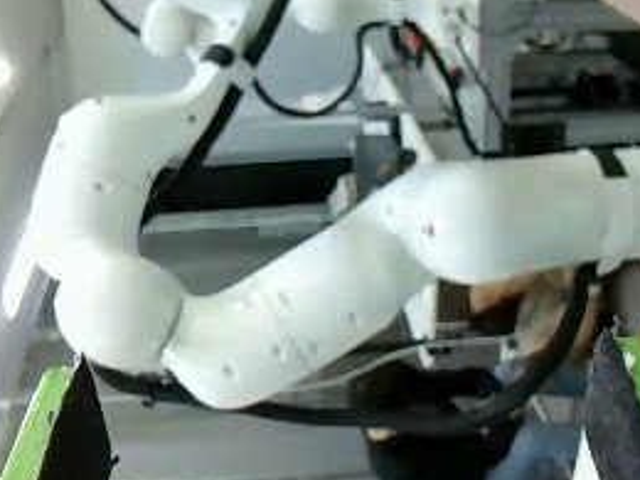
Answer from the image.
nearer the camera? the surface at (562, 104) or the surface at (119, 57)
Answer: The surface at (562, 104)
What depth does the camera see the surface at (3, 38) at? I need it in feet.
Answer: Approximately 14.3 feet
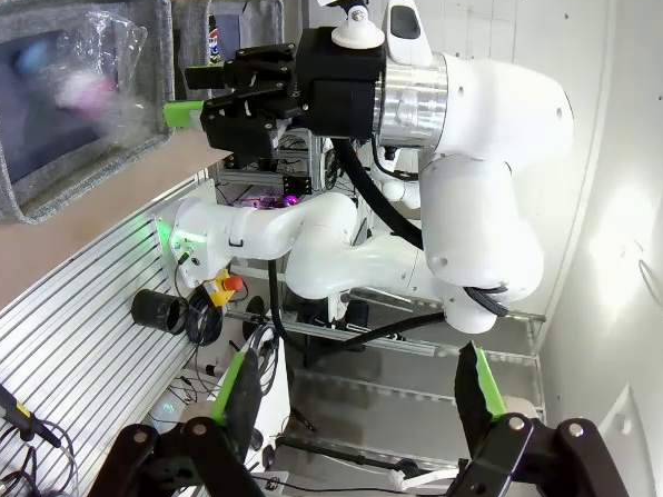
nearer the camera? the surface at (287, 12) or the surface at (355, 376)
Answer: The surface at (287, 12)
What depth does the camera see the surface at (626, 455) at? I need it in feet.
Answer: Approximately 5.4 feet
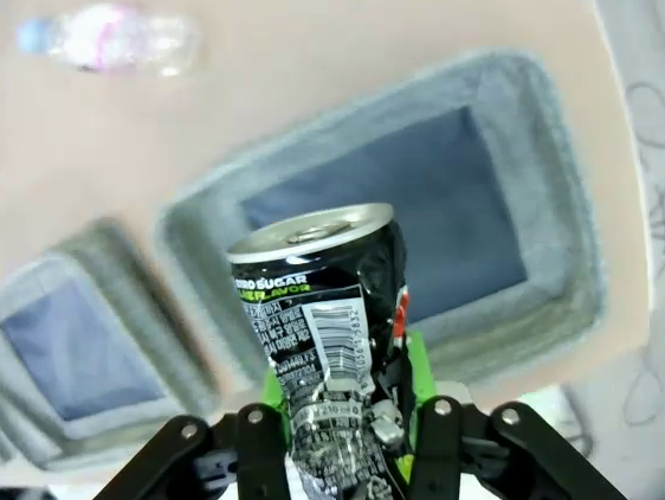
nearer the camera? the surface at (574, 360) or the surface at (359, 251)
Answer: The surface at (359, 251)
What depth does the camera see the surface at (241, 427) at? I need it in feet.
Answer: Approximately 0.3 feet
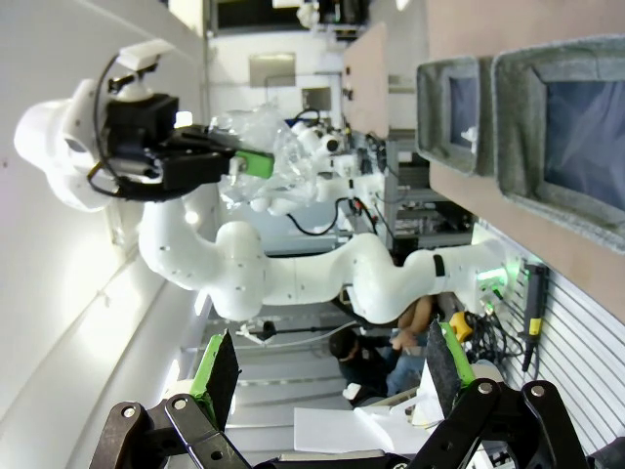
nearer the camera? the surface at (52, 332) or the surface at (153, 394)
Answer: The surface at (52, 332)
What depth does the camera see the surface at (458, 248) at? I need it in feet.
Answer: Approximately 2.8 feet
